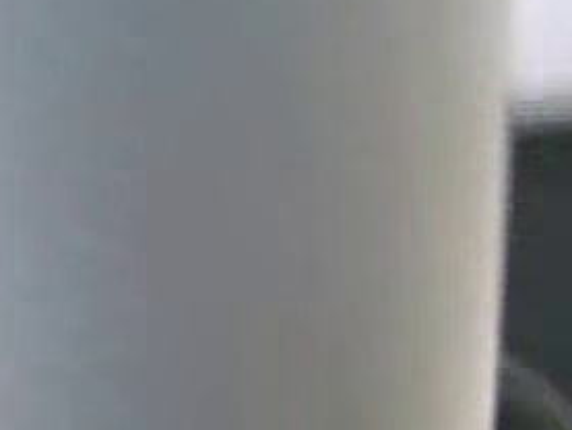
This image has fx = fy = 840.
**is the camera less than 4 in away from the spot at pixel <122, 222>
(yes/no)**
Yes

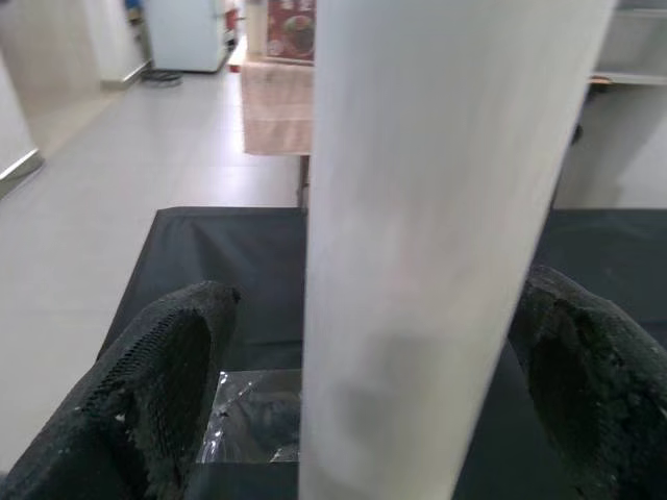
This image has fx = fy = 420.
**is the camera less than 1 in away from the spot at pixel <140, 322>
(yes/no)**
No

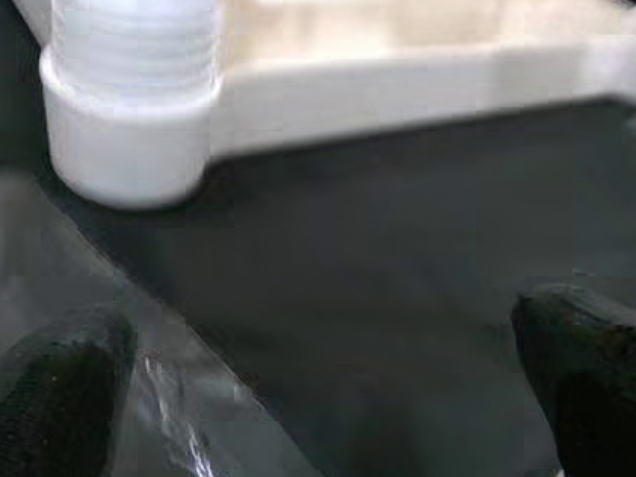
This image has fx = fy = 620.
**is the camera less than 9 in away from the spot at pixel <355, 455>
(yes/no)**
Yes

